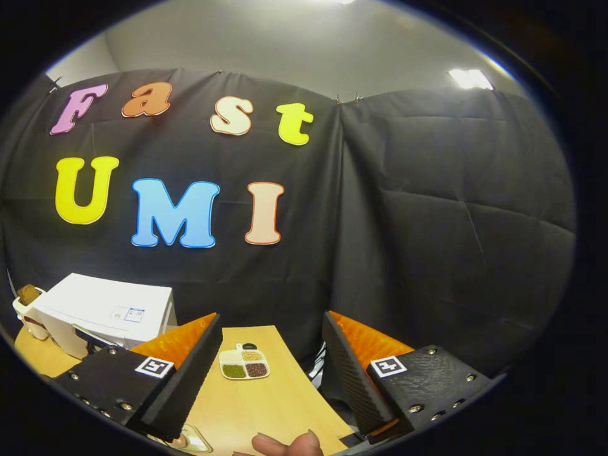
Which object has the greater depth, the divided dish located at (244, 363) or point (395, 298)?
Point (395, 298).
What's the z-distance of point (270, 311) from the camera (inches)? Round it.
Approx. 32 inches.
Not the pixel distance, the real one: how far is the divided dish located at (244, 363) from point (251, 355) (inches)? Round it.
Approx. 2 inches.
Work out how far point (125, 295) is from the camera's viewpoint. I need it in inches. Round it.
Approx. 14 inches.
